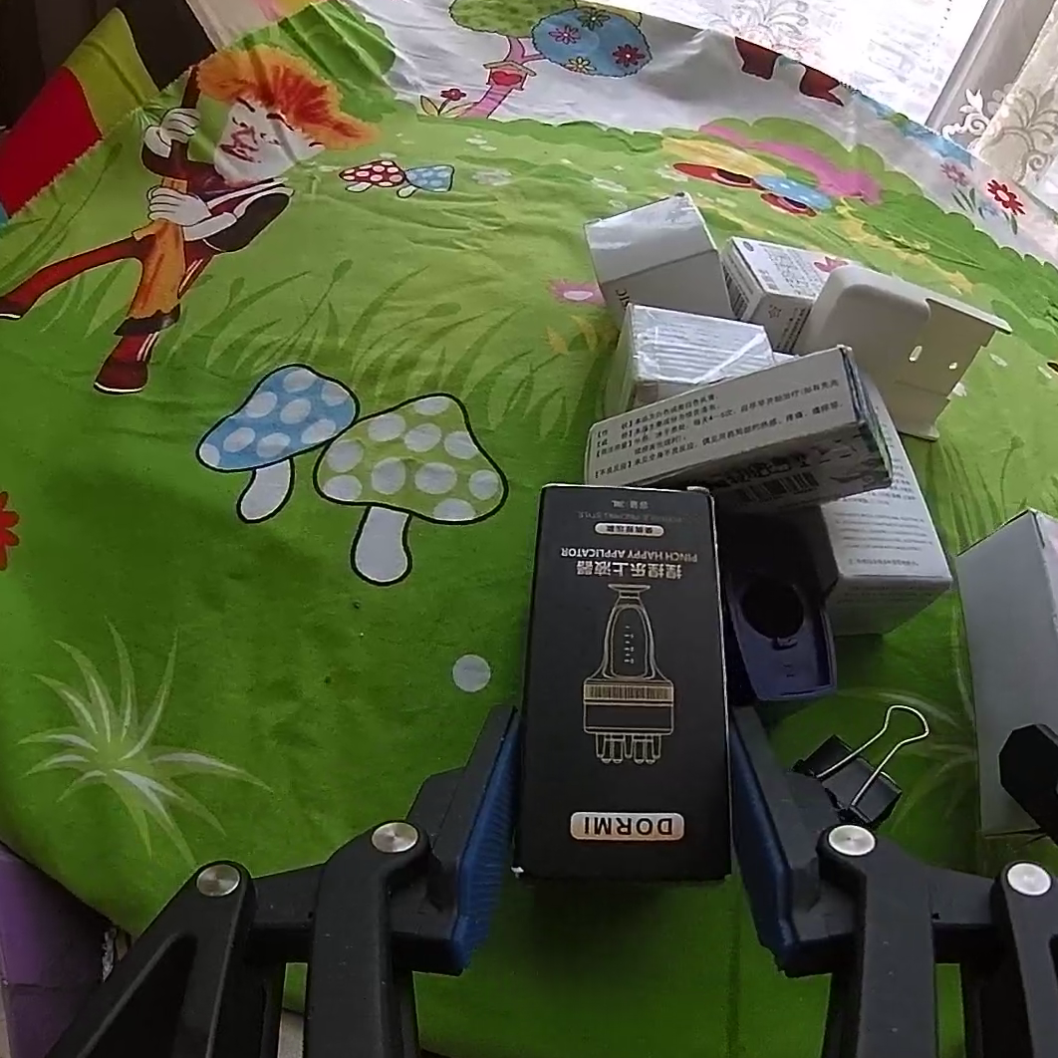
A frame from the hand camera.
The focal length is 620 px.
Of the green cartoon cloth @ (222, 421) and the black DORMI box @ (627, 705), the more remote from the camera is the green cartoon cloth.
The black DORMI box @ (627, 705) measures 3.8 cm across.
